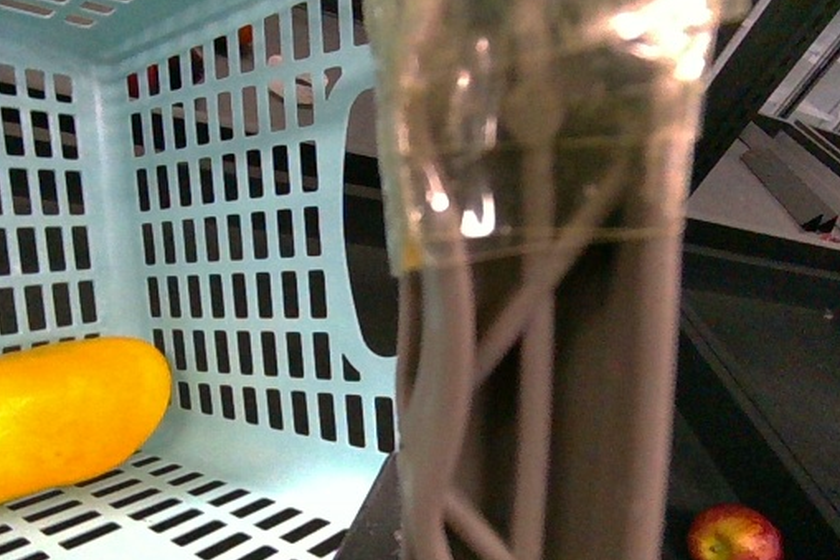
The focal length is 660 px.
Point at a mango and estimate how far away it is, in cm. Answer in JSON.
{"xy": [28, 425], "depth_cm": 26.2}
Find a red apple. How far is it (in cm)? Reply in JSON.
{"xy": [735, 545], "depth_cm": 61.3}
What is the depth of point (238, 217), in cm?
36.8
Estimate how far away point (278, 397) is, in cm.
31.1
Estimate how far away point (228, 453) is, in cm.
31.4
